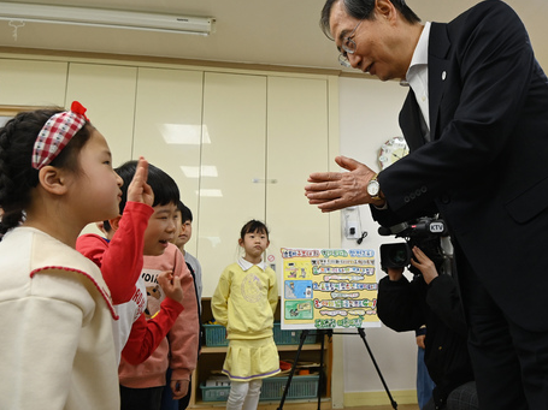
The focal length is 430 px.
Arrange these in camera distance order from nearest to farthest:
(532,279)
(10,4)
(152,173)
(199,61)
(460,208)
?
(532,279)
(460,208)
(152,173)
(10,4)
(199,61)

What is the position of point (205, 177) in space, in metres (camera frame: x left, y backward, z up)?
(0.51, -3.38, 0.21)

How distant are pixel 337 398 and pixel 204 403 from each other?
3.09 ft

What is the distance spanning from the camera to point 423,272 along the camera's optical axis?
1.68m

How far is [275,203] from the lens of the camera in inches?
132

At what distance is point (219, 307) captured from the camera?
269 cm

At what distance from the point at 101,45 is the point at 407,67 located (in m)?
2.93

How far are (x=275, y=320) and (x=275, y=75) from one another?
1.95m

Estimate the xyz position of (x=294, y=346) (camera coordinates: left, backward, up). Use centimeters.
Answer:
(-15, -301, -100)

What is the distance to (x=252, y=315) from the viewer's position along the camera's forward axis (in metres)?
2.54

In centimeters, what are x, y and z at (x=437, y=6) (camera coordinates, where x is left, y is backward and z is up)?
(-108, -277, 130)

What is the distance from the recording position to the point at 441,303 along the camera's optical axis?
1.50 metres

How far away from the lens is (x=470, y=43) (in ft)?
2.83

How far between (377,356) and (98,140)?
2888 mm

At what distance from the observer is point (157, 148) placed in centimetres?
341

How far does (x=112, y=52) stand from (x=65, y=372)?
3341 millimetres

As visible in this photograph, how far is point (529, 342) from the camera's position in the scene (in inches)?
27.4

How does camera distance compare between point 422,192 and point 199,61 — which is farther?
point 199,61

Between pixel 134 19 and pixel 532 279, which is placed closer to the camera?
pixel 532 279

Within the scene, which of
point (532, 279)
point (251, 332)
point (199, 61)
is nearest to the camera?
point (532, 279)

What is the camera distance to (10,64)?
349cm

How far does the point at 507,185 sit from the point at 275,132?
2.79m

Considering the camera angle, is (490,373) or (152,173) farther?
(152,173)
